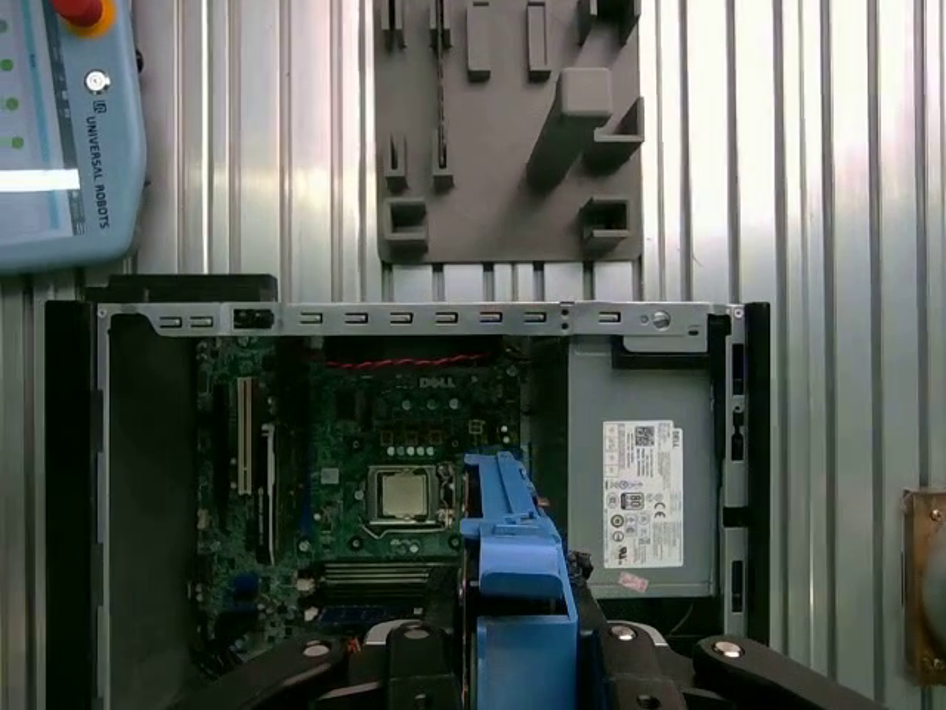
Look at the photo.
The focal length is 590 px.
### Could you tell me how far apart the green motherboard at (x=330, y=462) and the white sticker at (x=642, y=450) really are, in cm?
23.9 cm

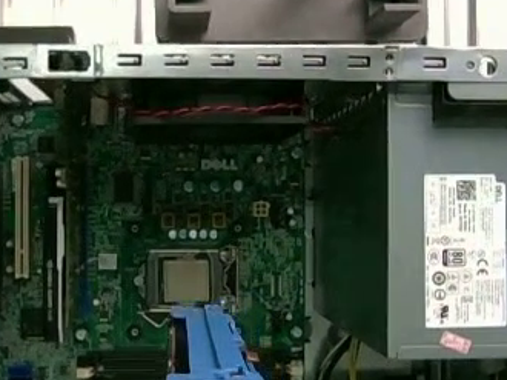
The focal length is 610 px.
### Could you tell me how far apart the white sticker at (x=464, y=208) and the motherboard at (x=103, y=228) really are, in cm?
24.1 cm

